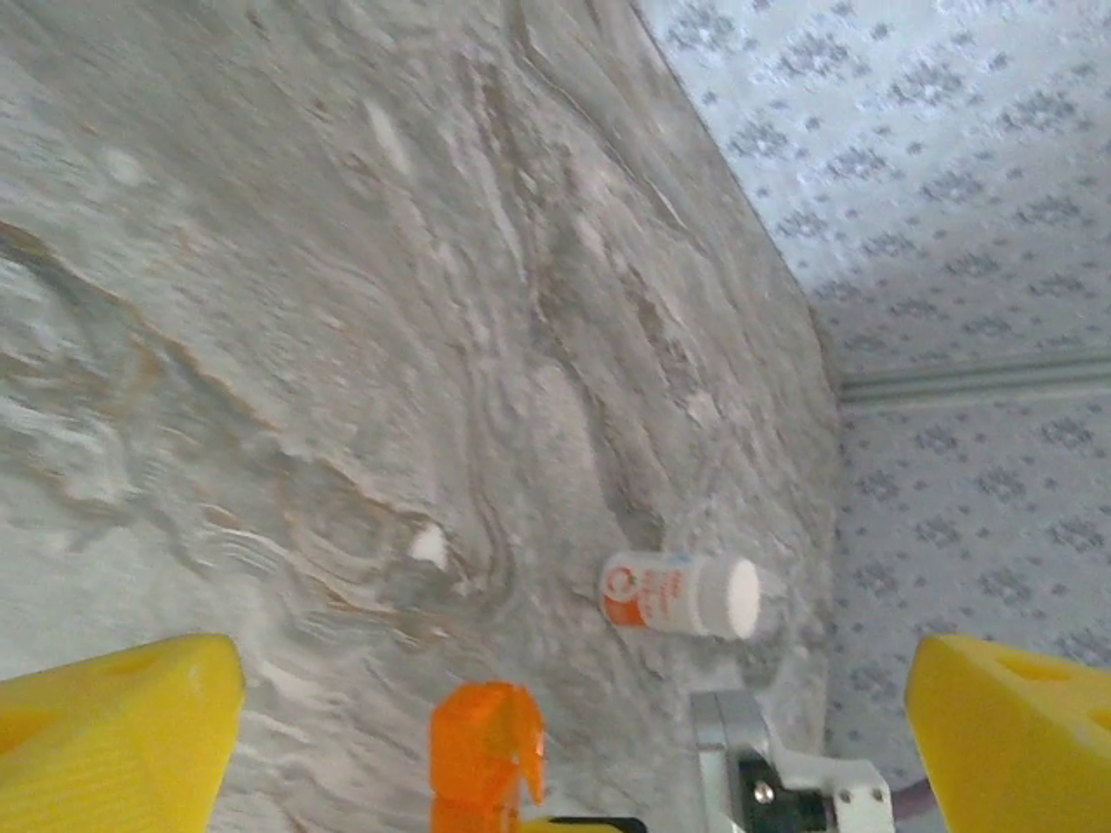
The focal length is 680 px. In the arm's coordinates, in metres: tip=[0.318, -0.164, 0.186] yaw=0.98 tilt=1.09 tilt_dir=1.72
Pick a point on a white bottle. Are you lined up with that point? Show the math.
White bottle: pixel (662, 590)
Spot straight below the gripper: (82, 608)
Gap right in the picture ≈ 0.259 m
Gap up in the picture ≈ -0.005 m (measured parallel to the ground, though from here the point appears above the landing spot)
Picture right, in the arm's axes = (cos(yaw), sin(yaw)) = (cos(0.98), sin(0.98)) = (0.557, 0.830)
Picture up, in the arm's axes = (-sin(yaw), cos(yaw)) = (-0.830, 0.557)
Move = gap right × picture right + gap up × picture up = 0.259 × (0.557, 0.830) + (-0.005) × (-0.830, 0.557) = (0.148, 0.212) m
Target = tip + move = (0.318, -0.164) + (0.148, 0.212) = (0.466, 0.048) m
Length of the move = √(0.148² + 0.212²) = 0.259 m
Lined up (within 0.02 m)? 0.259 ≥ 0.02, so no
